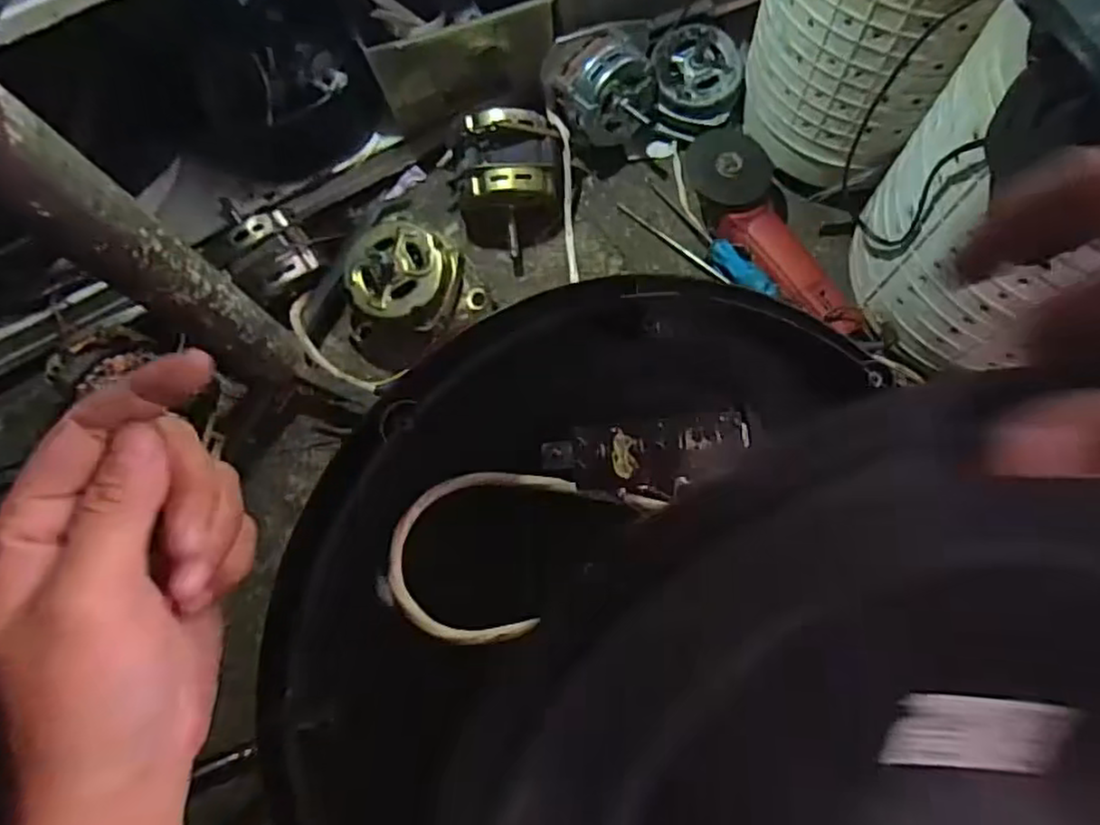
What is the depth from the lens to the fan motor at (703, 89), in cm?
85.3
